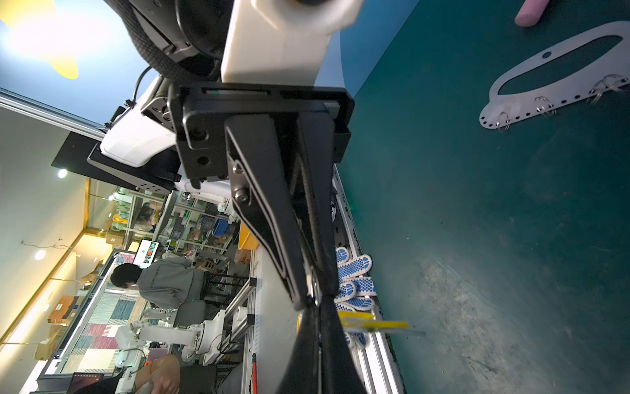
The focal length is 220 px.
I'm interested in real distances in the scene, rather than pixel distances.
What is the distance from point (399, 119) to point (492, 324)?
1.136ft

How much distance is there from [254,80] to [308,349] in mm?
106

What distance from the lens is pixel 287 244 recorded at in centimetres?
9.1

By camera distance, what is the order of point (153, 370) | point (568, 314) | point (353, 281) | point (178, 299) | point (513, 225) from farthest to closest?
point (178, 299) > point (153, 370) > point (353, 281) > point (513, 225) > point (568, 314)

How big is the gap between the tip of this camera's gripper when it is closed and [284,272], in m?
0.019

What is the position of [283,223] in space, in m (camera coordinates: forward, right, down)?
(0.093, -0.014, 0.017)

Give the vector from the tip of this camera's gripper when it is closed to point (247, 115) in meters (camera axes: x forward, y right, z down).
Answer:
(0.008, -0.031, -0.078)

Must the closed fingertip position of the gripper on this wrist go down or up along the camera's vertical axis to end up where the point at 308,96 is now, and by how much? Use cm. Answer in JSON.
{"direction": "up", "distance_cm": 9.3}

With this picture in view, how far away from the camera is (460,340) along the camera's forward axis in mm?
255

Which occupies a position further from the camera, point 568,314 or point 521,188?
point 521,188

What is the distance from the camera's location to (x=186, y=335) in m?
0.917

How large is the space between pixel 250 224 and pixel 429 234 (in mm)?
293

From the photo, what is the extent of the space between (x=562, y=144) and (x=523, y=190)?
0.183 ft

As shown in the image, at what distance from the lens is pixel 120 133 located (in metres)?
0.256

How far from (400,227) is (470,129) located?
173 mm

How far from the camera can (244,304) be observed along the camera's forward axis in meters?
0.877

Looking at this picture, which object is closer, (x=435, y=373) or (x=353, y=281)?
(x=435, y=373)

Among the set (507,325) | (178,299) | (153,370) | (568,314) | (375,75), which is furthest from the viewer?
(178,299)

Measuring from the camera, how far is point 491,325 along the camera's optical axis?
23.7 cm

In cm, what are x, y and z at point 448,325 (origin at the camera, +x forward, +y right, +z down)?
(27.0, 15.9, 16.7)

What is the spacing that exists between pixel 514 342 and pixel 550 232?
0.355ft

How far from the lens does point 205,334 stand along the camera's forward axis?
0.895 meters

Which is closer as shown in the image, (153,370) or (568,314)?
(568,314)

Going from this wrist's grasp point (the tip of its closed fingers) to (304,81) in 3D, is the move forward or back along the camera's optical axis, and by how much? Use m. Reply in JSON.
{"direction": "forward", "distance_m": 0.021}

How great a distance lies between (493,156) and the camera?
11.36 inches

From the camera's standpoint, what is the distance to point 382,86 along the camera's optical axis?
555 mm

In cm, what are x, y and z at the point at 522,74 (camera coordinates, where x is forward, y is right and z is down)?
(29.0, 27.0, -12.9)
